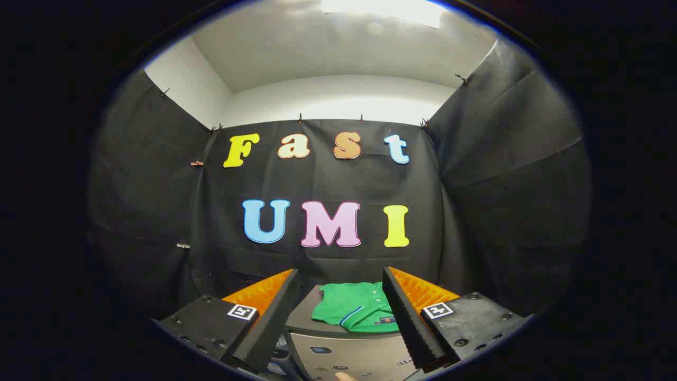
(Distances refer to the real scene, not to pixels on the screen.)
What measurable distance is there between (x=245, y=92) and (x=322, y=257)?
326.3 centimetres

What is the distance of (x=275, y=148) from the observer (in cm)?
115.1

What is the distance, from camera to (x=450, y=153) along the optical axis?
1.02m

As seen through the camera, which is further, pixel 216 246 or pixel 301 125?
pixel 301 125

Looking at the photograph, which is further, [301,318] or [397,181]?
[397,181]

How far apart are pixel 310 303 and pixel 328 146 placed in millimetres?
1085

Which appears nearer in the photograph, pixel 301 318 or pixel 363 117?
pixel 301 318

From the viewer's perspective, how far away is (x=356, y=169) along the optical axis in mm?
1122

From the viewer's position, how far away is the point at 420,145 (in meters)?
1.23

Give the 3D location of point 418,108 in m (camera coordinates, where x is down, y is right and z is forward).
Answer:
(-1.481, 1.081, 2.020)

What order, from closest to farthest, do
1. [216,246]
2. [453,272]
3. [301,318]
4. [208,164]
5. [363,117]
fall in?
[301,318]
[453,272]
[216,246]
[208,164]
[363,117]

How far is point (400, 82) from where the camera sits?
2.28 metres

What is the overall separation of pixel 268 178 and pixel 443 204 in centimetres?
118.6

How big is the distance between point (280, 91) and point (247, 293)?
2989mm

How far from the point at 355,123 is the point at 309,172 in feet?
2.01

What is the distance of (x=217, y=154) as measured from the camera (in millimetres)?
1112

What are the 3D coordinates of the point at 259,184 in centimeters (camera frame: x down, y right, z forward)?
(-9.6, -55.1, 104.6)

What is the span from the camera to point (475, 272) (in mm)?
647

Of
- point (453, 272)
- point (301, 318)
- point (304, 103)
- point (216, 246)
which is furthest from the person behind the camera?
point (304, 103)

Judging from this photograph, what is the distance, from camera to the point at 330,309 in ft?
1.07

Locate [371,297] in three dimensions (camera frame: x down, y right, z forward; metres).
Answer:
(0.294, 0.071, 0.372)

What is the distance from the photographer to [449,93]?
7.577ft

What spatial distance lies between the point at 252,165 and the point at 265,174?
0.504ft
